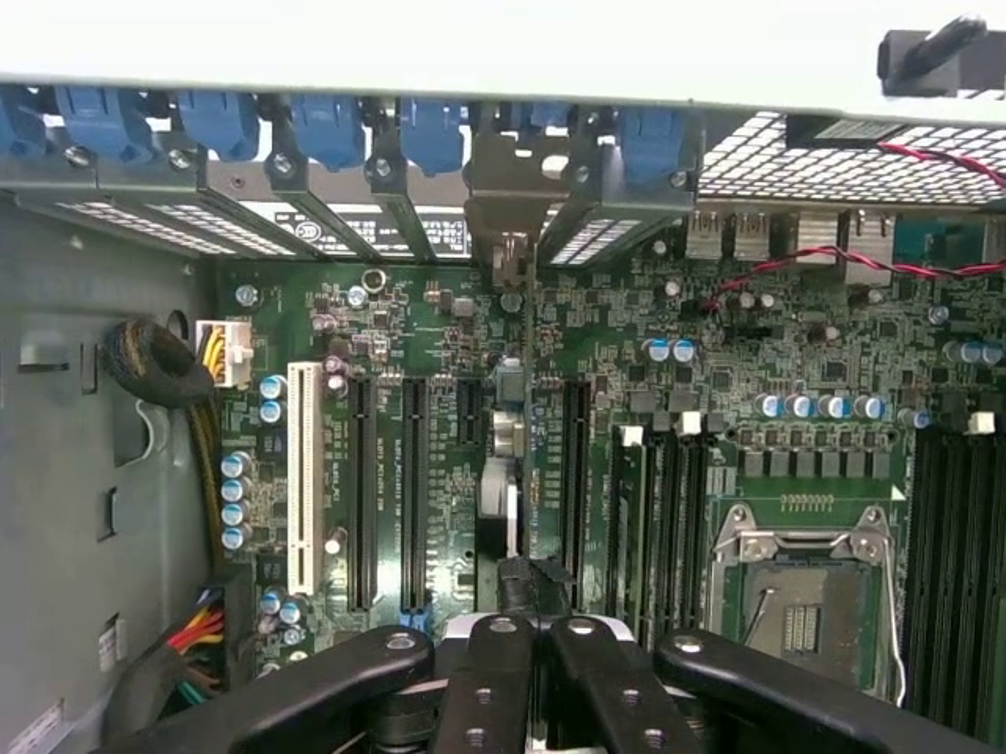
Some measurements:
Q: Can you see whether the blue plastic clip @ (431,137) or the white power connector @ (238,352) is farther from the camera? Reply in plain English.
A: The farther one is the white power connector.
